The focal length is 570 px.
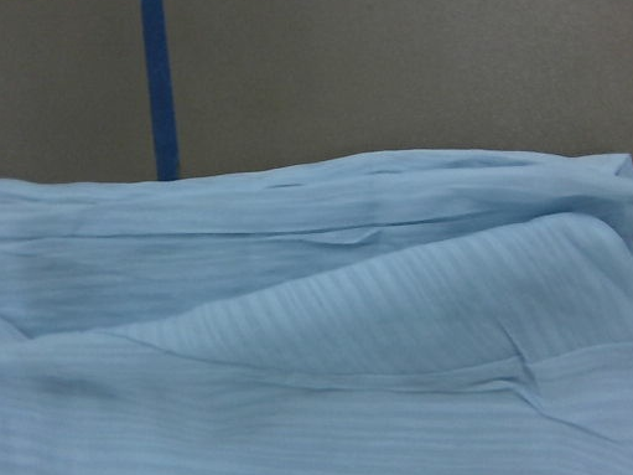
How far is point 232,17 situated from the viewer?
23.2 cm

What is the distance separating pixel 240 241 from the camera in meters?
0.212

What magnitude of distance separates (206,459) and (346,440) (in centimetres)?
5.1

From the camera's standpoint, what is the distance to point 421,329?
193 mm

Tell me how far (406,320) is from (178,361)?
0.262 feet

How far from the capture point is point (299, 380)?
7.94 inches

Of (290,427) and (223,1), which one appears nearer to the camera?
(290,427)

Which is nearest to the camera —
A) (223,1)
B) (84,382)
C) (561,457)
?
(561,457)

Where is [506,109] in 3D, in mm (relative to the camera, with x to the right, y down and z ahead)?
(70, -47, 209)

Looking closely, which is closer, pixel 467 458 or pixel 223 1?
pixel 467 458

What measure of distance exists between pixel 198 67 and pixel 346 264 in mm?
102

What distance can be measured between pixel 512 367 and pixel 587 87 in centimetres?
10.4

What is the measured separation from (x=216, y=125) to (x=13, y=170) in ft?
0.295

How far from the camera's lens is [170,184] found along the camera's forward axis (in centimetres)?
22.3

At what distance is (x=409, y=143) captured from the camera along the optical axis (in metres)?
0.214

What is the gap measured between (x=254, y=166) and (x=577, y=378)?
137 mm

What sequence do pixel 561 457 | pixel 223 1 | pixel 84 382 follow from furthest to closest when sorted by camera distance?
pixel 223 1 > pixel 84 382 > pixel 561 457

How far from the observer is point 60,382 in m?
0.212

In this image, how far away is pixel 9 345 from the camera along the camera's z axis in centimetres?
21.5

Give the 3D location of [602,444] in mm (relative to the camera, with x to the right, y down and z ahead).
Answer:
(94, 68, 190)

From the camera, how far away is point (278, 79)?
0.740 ft

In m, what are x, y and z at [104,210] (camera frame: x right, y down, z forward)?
(-0.081, -0.010, 0.219)
